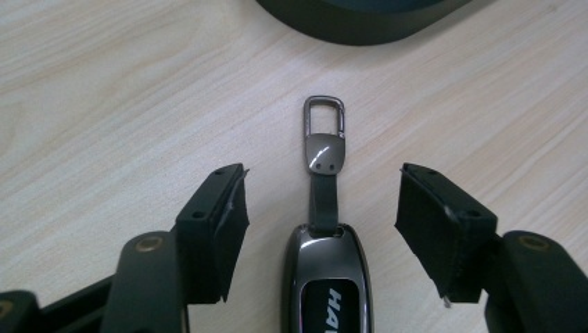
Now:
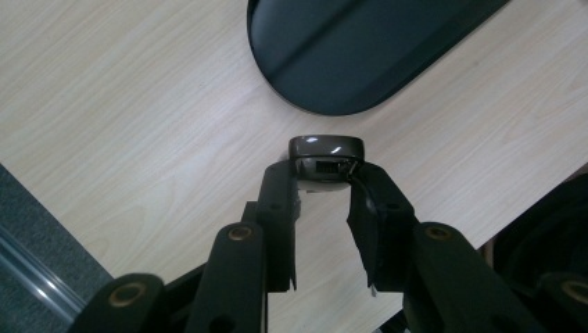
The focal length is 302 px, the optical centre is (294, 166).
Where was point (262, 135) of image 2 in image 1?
[217, 55]
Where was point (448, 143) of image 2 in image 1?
[523, 116]
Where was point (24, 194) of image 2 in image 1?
out of view
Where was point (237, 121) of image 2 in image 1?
[176, 26]
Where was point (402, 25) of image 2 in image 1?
out of view
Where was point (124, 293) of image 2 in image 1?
on the gripper
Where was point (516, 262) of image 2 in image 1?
out of view
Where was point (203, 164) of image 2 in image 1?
[93, 88]
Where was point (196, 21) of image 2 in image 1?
out of view
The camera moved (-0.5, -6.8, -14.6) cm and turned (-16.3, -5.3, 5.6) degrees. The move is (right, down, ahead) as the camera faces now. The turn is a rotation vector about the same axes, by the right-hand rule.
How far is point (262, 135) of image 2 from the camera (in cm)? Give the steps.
Match in image 1: (217, 55)
Lens distortion: small
Without the rotation = (217, 55) rotated by (16.3, 5.3, -5.6) degrees = (220, -45)
Shift in y = -45 − 135 = -180 px
Pixels from centre = -45 − 166 = -211 px
Depth = (focal length × move down − pixels from centre × move ahead) ÷ shift = (302 × (-6.8) − (-211) × (-14.6)) ÷ (-180) = (-2053.6 − 3080.6) ÷ (-180) = -5134.2 ÷ (-180) = 28.5 cm
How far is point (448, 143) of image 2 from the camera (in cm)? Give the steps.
Match in image 1: (523, 116)
Lens distortion: small
Without the rotation = (523, 116) rotated by (16.3, 5.3, -5.6) degrees = (589, -18)
Shift in y = -18 − 143 = -161 px
Pixels from centre = -18 − 166 = -184 px
Depth = (focal length × move down − pixels from centre × move ahead) ÷ shift = (302 × (-6.8) − (-184) × (-14.6)) ÷ (-161) = (-2053.6 − 2686.4) ÷ (-161) = -4740 ÷ (-161) = 29.4 cm
